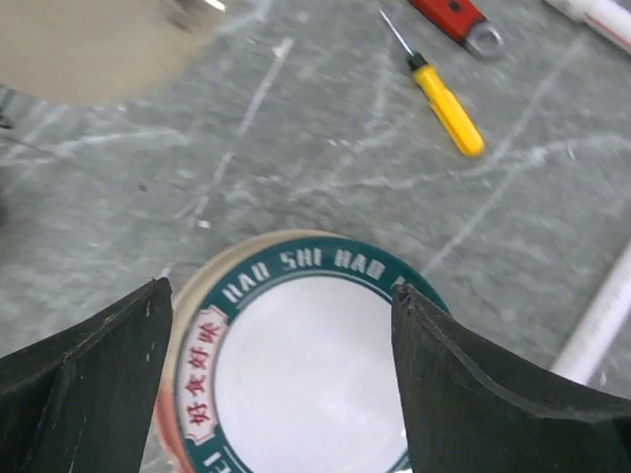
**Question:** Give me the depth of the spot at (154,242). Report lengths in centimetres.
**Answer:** 39.1 cm.

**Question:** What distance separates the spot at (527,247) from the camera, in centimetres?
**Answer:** 43.3 cm.

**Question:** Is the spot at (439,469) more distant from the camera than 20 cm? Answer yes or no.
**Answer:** No.

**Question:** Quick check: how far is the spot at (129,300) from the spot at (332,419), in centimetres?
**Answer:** 27.1 cm.

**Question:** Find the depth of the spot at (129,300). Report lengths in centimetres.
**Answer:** 12.5 cm.

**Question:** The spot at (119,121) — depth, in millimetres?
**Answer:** 408 mm.

